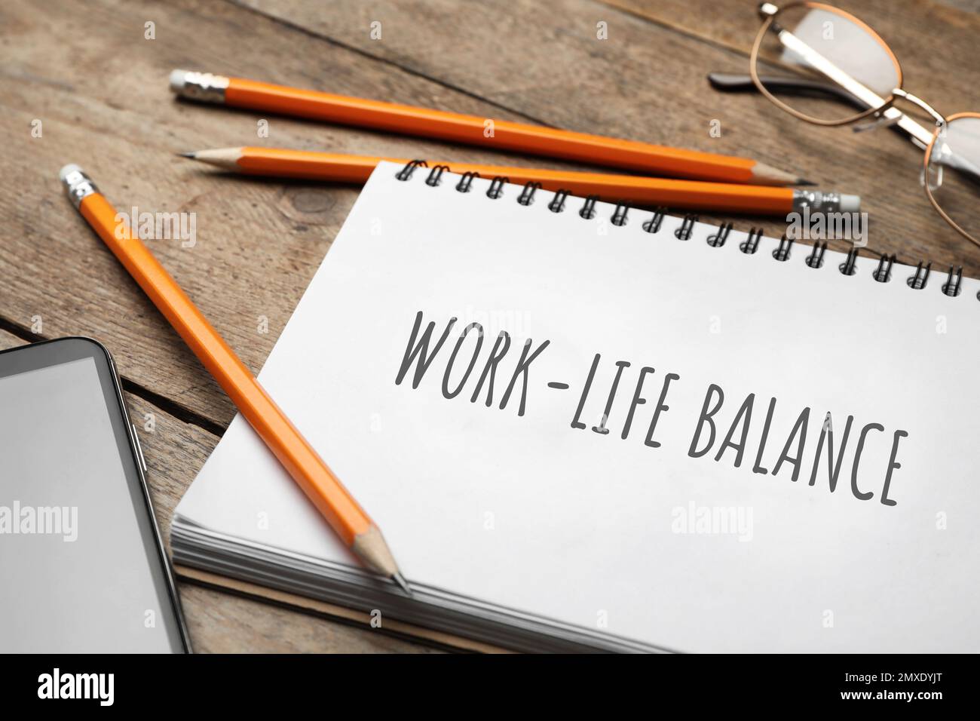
1. Guess the length of the orange pencil at (546, 176). Report lengths in inches. No need to be exact. Reply in plain English.
At its longest, the orange pencil at (546, 176) measures roughly 7 inches.
2. In this picture, how far from the camera is the orange pencil at (546, 176)? Report lengths in inches. No need to be exact. Reply in plain English.
The distance from the camera to the orange pencil at (546, 176) comes out to 12 inches.
